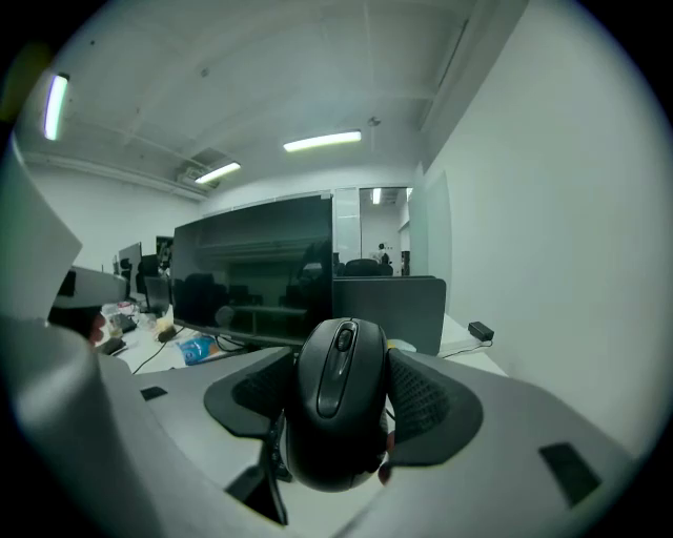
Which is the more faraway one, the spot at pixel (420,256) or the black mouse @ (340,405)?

The spot at pixel (420,256), it's more distant.

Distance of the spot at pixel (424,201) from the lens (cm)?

263 centimeters, roughly.

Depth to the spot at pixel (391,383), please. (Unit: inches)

The spot at pixel (391,383) sits about 4 inches away.

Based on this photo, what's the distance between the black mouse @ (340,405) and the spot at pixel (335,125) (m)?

I get 4.16 meters.

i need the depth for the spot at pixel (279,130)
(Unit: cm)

It's roughly 275 centimeters from the lens.

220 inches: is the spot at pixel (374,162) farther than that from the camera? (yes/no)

no

